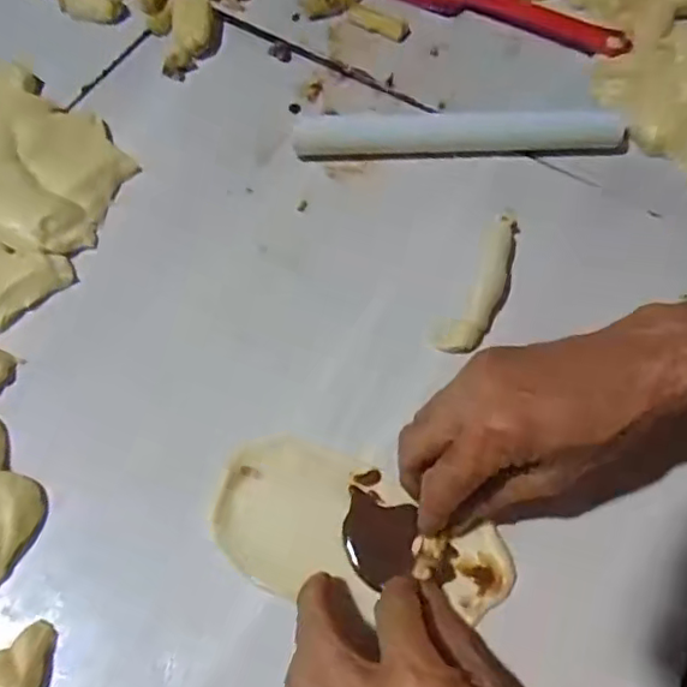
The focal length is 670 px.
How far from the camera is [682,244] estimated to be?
0.475m

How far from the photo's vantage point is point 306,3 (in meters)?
0.543

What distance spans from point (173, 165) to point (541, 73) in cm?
28.9

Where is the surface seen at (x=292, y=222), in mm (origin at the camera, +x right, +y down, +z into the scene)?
(-34, -81, 451)

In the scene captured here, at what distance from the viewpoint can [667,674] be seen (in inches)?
13.17

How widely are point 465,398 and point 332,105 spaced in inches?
11.35

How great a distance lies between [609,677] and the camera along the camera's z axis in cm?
40.4

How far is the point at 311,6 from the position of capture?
54.2 cm

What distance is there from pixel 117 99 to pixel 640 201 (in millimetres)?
382

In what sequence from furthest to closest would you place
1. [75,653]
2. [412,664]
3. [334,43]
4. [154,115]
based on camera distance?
1. [334,43]
2. [154,115]
3. [75,653]
4. [412,664]

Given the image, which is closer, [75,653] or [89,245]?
[75,653]

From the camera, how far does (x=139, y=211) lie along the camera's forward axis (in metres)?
0.443

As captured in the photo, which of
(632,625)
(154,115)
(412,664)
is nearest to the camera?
(412,664)

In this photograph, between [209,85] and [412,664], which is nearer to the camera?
[412,664]

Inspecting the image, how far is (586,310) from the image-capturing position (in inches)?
19.85

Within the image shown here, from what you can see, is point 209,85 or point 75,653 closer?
point 75,653

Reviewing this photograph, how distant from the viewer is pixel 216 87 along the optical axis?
0.499 meters

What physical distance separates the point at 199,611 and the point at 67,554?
9.2 cm

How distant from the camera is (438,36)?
1.780 ft

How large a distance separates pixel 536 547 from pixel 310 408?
0.175 metres

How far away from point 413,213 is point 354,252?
0.056 m

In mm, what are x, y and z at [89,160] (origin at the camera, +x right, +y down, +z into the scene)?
(-172, -124, 452)

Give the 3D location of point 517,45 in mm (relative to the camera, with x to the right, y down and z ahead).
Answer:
(137, -237, 545)
